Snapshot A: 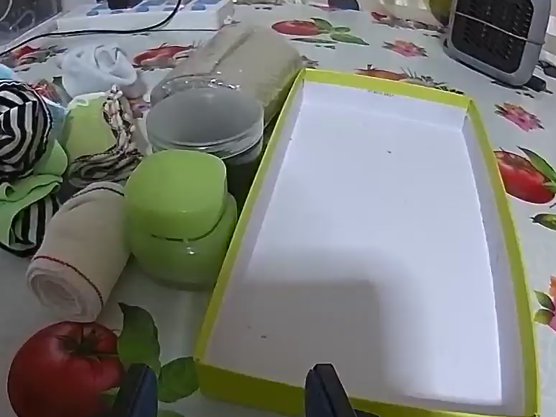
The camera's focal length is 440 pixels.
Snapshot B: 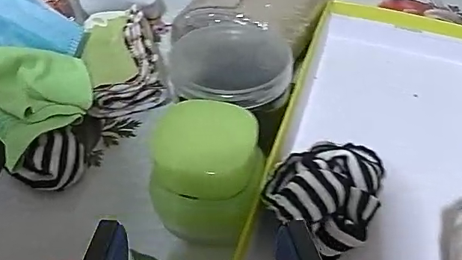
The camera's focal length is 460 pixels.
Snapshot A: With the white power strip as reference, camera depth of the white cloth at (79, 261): closer.
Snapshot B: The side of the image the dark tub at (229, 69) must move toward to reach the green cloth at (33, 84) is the left.
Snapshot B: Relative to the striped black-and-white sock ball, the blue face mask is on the left in the image.
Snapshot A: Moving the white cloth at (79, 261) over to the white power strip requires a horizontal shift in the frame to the right.
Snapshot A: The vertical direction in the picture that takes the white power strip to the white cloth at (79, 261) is down.
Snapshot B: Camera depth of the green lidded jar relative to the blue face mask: closer.
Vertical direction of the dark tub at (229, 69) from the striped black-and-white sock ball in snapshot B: up
